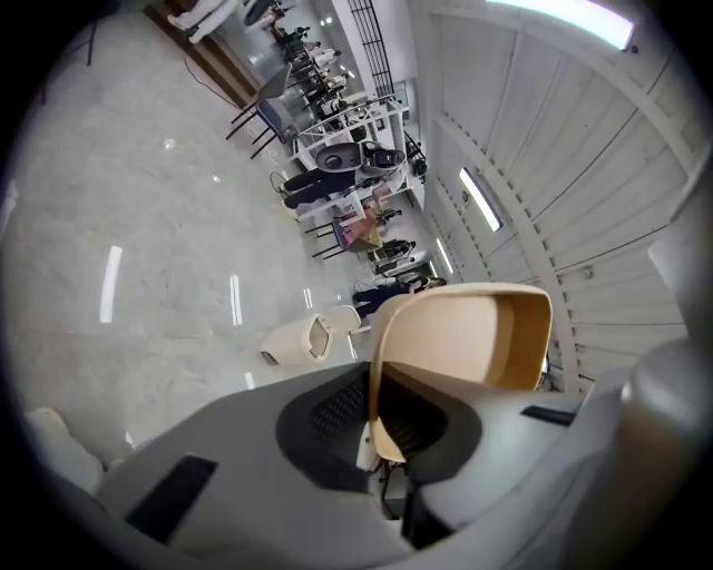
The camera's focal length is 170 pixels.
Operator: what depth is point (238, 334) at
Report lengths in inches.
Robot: 31.7 in
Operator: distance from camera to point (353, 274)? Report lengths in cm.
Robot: 343.7 cm
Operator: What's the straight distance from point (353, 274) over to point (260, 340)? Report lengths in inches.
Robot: 102.2 in
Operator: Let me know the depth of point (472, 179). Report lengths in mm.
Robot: 2001 mm
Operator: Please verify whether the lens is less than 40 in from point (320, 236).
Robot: no
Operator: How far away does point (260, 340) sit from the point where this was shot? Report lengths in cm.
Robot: 93.2 cm
